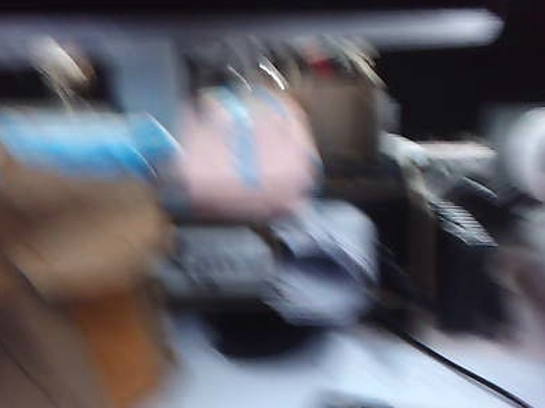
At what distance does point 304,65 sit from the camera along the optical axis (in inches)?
29.88

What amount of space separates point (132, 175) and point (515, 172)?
37.0cm

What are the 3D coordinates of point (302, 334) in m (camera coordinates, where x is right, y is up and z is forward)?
(0.025, -0.109, 0.517)

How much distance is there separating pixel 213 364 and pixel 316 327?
0.093 meters

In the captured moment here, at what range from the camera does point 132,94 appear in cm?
66.1

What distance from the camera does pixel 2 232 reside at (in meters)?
0.512

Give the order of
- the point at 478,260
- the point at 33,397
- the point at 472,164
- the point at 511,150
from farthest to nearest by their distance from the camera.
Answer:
the point at 472,164 > the point at 511,150 > the point at 478,260 > the point at 33,397

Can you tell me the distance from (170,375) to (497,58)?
0.585 metres

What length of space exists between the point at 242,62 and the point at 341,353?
38.6 centimetres

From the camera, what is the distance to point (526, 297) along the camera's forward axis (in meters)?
0.611

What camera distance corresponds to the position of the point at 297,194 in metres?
0.510

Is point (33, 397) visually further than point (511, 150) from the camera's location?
No

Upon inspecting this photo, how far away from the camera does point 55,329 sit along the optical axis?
0.381 m

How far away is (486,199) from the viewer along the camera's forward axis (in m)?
0.695

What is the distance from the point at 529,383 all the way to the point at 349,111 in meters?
0.351

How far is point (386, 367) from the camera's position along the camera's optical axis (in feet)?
1.636

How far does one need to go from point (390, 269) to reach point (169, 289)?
0.648 ft

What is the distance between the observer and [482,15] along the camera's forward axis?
1.725 ft

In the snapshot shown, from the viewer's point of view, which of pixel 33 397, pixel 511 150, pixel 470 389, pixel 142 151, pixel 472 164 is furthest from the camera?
pixel 472 164

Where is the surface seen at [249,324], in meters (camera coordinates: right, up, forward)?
(-0.020, -0.105, 0.534)

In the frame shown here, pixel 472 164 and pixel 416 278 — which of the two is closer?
pixel 416 278

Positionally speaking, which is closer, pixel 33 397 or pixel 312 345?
pixel 33 397

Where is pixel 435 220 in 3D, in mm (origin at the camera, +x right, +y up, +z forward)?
(147, -15, 564)
